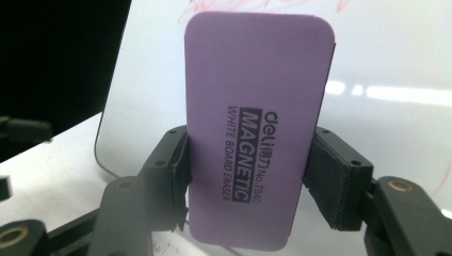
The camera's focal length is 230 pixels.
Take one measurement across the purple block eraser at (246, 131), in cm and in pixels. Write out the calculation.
Real size ~ 4.4 cm
Endpoints: (188, 131), (313, 131)
Size in pixels = 313 - 188 = 125 px
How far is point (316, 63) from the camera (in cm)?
7.2
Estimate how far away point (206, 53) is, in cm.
7.4
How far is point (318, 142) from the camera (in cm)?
8.2
